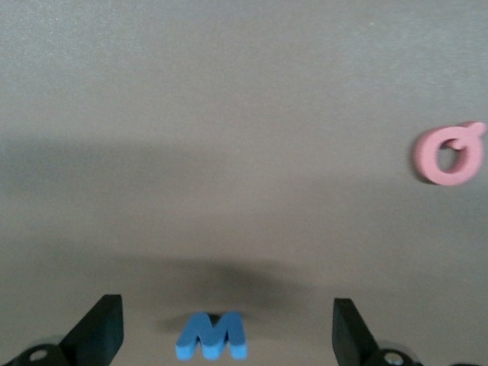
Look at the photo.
Would you say the pink letter at 462,138 is left or right of the gripper?
right
How far ahead of your fingertips is the pink letter at 462,138, counting only the way the gripper faces? (in meters) Number only.
0.03
Seen from my wrist camera, is the pink letter at 462,138 above or below my line, and how far? (in meters)
up by 0.08
